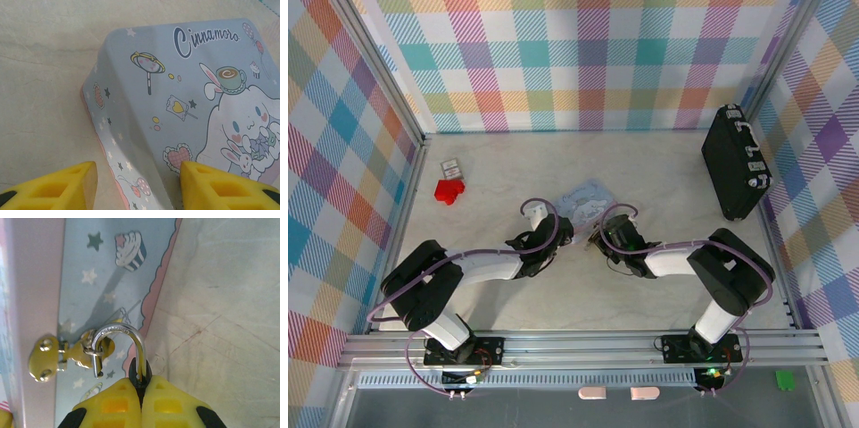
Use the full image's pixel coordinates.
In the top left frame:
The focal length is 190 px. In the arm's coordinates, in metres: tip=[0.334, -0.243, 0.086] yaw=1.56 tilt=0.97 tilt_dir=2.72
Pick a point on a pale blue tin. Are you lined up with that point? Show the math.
Pale blue tin: pixel (177, 91)
Going straight down, the gripper lands at: (94, 174)
Error right in the picture ≈ 0.022 m
Error up in the picture ≈ 0.045 m
Picture right, in the arm's axes = (cos(yaw), sin(yaw)) = (cos(1.56), sin(1.56)) = (0.011, 1.000)
Picture up, in the arm's axes = (-sin(yaw), cos(yaw)) = (-1.000, 0.011)
Move = error right · picture right + error up · picture up = 0.022 · (0.011, 1.000) + 0.045 · (-1.000, 0.011) = (-0.045, 0.022) m
Target = tip + move = (0.334, -0.243) + (-0.045, 0.022) = (0.289, -0.221) m
Distance to move = √((-0.045)² + 0.022²) = 0.050 m
Lined up (within 0.02 m)? 0.050 ≥ 0.02, so no
